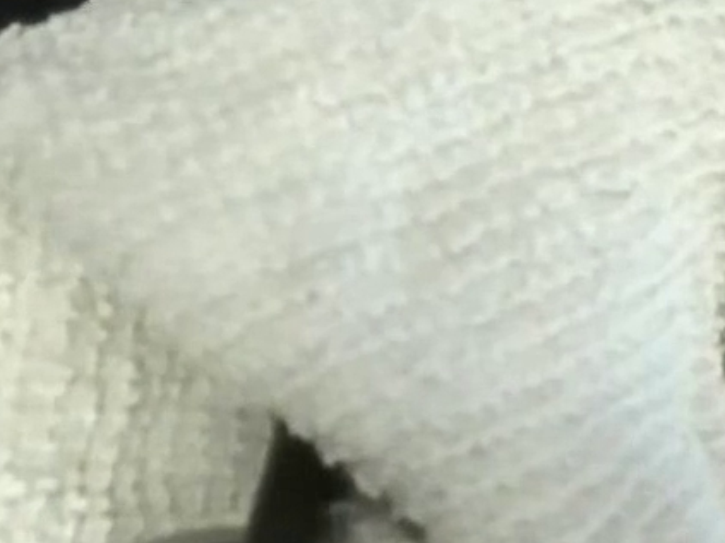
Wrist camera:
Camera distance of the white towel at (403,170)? about 137 millimeters
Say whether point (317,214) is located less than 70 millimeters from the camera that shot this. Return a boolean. false
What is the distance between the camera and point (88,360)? about 143 millimeters
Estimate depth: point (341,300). about 134 millimeters
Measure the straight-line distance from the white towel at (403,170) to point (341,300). about 16 millimeters
